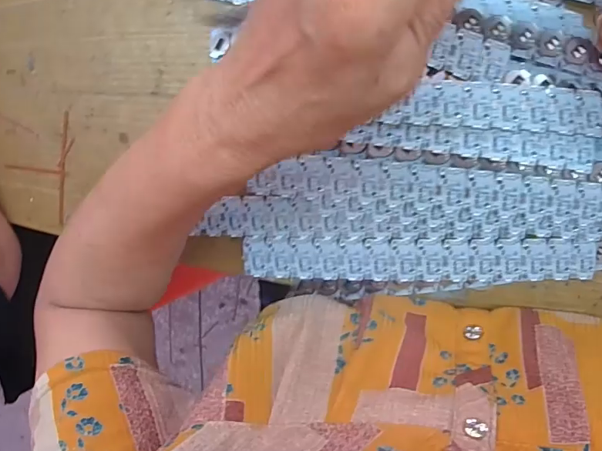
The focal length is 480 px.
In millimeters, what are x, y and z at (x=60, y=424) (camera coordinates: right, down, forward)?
(-139, 110, 224)

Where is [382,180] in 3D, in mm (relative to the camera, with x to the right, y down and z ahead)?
(51, -29, 296)

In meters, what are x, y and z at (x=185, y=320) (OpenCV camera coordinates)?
(-0.342, 0.274, 1.337)

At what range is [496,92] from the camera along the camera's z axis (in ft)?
0.86

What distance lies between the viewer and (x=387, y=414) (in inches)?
8.92

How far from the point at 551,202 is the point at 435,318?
0.11m

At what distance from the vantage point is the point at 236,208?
34.5 cm

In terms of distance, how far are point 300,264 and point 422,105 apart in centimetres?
14.1

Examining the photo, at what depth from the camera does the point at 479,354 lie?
0.905ft

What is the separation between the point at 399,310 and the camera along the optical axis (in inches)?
12.27

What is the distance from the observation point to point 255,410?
241 mm

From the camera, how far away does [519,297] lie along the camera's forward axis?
1.020 feet

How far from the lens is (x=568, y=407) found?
0.21 metres

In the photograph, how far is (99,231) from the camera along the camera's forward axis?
253 mm
